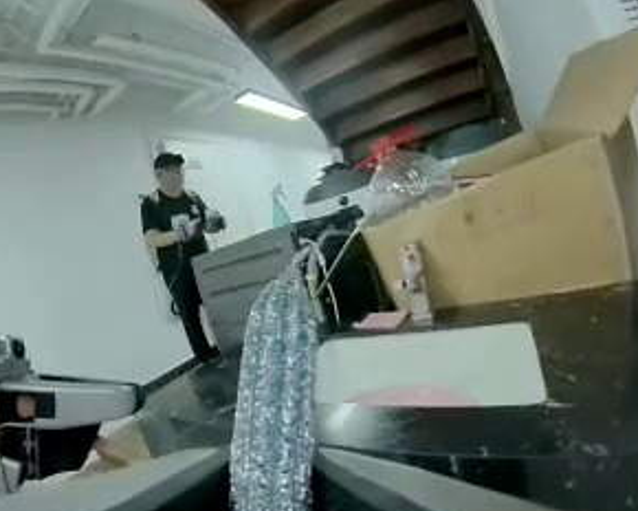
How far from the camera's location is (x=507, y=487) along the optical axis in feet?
0.882

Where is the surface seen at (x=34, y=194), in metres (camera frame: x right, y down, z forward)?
(-1.895, -0.455, 1.768)

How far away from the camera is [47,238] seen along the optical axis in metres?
1.793

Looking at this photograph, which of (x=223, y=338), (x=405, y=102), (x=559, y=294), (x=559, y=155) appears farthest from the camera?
(x=405, y=102)

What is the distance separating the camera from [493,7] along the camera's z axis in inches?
64.26

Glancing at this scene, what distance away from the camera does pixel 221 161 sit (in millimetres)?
3285

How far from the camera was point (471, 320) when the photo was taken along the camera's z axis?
65.1 cm

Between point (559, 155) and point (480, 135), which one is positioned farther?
point (480, 135)

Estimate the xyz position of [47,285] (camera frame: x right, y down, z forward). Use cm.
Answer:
(-174.9, 16.3, 173.4)

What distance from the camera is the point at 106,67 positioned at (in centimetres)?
196.3

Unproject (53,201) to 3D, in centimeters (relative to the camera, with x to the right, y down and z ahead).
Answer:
(-181.0, -41.4, 187.8)

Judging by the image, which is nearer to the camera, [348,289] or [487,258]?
[487,258]

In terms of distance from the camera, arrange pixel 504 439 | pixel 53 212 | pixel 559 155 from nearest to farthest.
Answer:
pixel 504 439 → pixel 559 155 → pixel 53 212

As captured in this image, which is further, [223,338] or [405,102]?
[405,102]

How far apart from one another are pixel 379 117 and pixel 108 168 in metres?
2.123

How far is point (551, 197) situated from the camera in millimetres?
595

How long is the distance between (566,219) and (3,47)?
2836 millimetres

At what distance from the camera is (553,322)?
0.529 m

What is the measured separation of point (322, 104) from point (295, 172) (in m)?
1.934

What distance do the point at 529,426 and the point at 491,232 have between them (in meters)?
0.452

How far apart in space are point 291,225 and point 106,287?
69.62 inches

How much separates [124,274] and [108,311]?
0.310 meters

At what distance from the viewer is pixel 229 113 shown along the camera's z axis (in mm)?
3552
